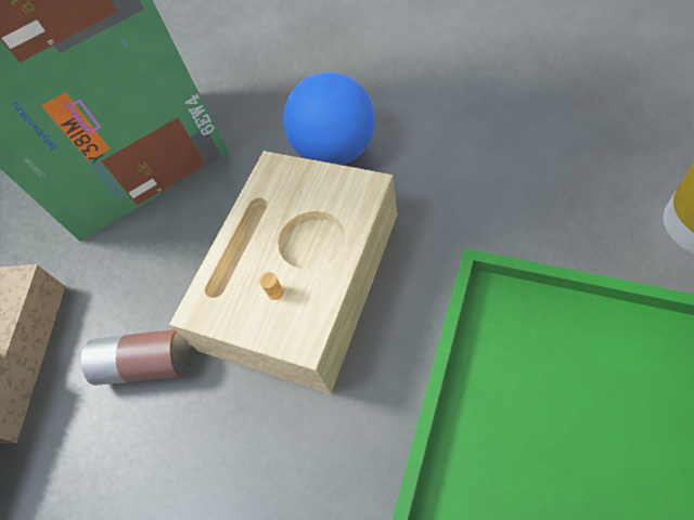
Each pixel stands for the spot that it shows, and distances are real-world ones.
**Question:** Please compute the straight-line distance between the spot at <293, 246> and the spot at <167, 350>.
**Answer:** 9 cm.

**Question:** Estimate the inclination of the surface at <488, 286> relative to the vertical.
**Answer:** 90 degrees.

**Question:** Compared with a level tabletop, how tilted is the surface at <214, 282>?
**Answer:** 86 degrees.

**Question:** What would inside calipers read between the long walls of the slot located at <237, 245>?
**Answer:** 1 cm.

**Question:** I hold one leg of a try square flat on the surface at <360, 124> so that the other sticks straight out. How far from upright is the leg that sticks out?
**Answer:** 69 degrees.

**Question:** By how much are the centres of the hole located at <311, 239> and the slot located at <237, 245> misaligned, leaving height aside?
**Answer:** 4 cm.

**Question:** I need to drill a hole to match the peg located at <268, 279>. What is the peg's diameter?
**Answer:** 1 cm.

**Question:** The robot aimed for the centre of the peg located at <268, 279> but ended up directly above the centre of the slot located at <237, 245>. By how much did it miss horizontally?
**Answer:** 4 cm.

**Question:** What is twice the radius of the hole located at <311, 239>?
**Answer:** 4 cm.

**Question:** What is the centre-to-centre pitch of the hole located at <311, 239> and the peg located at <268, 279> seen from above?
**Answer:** 4 cm.

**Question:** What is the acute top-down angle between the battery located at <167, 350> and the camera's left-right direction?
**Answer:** 3 degrees.

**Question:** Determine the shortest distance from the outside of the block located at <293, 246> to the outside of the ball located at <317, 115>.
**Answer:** 1 cm.

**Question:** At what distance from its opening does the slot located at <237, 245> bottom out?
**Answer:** 1 cm.

